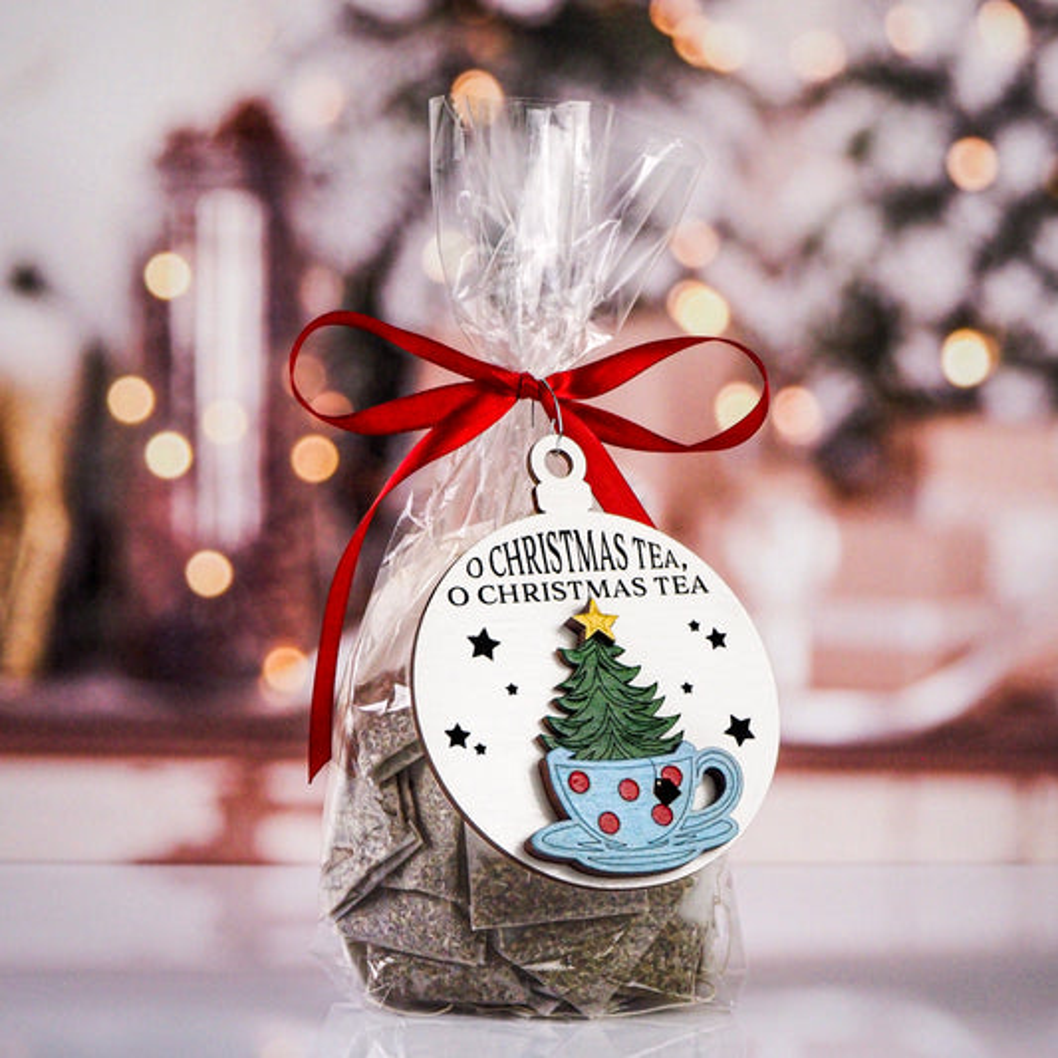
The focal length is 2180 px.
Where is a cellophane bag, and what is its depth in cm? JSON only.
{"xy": [386, 804], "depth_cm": 52.7}
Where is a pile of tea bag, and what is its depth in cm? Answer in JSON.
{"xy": [497, 904], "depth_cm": 51.4}
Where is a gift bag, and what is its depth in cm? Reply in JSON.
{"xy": [538, 622], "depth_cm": 52.8}
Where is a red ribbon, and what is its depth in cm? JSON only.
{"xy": [473, 419], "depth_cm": 57.0}
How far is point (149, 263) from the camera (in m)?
0.707
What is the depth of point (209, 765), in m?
0.709
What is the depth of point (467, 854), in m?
0.518
